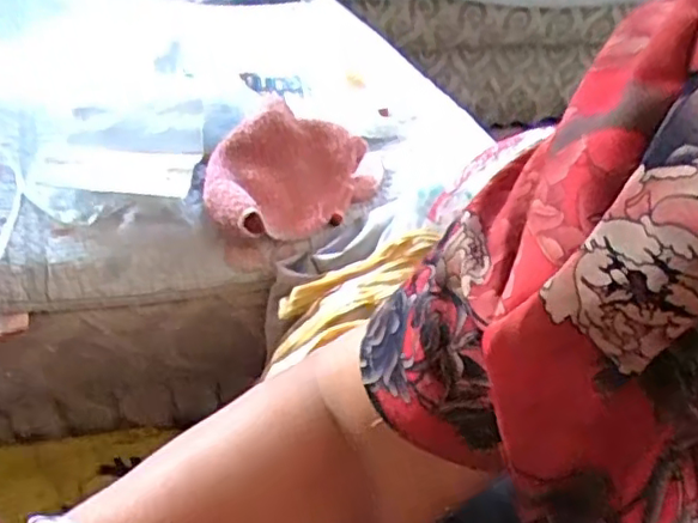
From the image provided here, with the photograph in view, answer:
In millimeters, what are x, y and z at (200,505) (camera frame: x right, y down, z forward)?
(-60, 99, 286)

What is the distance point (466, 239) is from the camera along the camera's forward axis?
0.27 metres

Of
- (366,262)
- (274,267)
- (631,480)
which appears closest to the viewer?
(631,480)

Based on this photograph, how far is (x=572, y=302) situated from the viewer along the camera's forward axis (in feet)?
0.67

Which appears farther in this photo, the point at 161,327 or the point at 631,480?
the point at 161,327

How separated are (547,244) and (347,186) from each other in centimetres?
50.7

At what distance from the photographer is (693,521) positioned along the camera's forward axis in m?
0.21

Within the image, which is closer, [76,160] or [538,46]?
[76,160]

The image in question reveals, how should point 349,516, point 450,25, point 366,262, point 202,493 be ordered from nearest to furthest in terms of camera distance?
point 202,493 → point 349,516 → point 366,262 → point 450,25

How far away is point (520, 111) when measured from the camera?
2.01 metres

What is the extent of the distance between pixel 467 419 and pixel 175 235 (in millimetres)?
434

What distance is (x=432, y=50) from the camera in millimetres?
1695

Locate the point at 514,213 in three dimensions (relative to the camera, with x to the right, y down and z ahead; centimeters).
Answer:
(6.0, -1.7, 25.9)

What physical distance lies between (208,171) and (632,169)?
0.53 metres

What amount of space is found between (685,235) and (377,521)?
211 millimetres

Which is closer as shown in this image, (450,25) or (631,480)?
(631,480)

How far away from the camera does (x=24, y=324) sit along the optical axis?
61.5cm

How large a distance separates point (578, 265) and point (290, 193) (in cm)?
51.6

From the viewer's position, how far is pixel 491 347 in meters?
0.22

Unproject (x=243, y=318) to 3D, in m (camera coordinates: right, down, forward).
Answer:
(-0.105, 0.057, 0.706)

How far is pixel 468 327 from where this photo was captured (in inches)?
10.70

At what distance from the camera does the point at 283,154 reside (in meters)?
0.70
